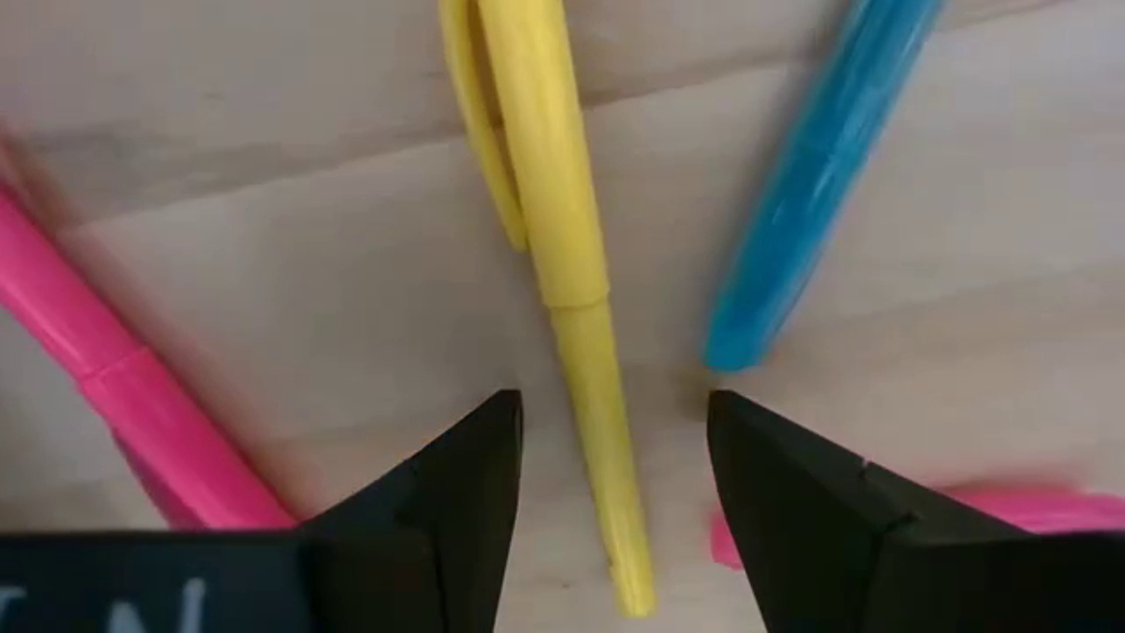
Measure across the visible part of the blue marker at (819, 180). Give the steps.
True span ≈ 1.2 cm
Edge pixels: (777, 160), (849, 194)
Apparent span = √((849 - 777)² + (194 - 160)²) = 80 px
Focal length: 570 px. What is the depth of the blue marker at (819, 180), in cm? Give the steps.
Distance from the camera = focal length × true span / apparent span = 570 × 1.2 / 80 = 8.6 cm
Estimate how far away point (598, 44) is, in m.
0.087
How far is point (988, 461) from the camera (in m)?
0.128
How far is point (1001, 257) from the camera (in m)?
0.106
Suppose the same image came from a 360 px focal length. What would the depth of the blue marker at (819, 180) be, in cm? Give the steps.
Distance from the camera = focal length × true span / apparent span = 360 × 1.2 / 80 = 5.4 cm
